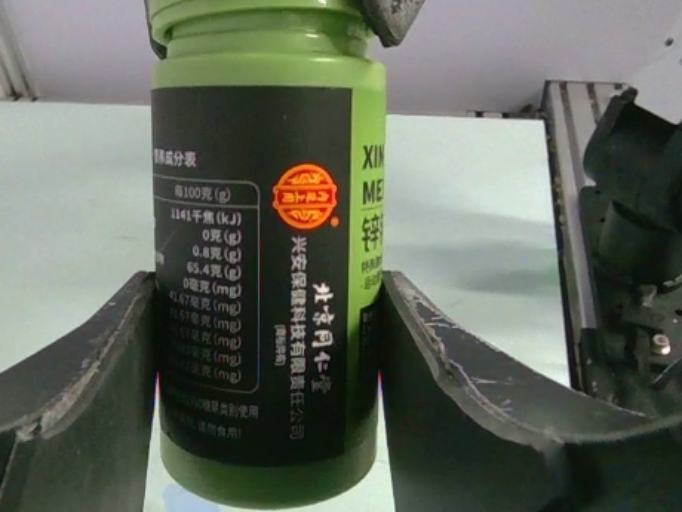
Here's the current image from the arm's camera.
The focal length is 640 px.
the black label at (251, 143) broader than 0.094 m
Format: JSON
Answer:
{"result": false}
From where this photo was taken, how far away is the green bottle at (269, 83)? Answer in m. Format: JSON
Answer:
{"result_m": 0.112}
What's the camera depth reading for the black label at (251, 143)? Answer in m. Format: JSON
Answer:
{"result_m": 0.115}
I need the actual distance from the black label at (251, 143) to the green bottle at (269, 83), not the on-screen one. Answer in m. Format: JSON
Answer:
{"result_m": 0.011}
